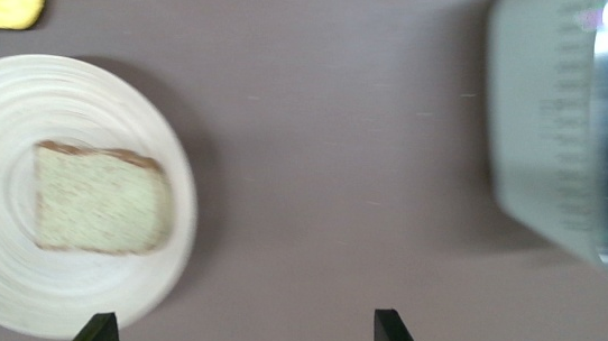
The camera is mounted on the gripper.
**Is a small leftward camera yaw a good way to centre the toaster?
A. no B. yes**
A

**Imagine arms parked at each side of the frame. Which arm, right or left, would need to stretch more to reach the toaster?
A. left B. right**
A

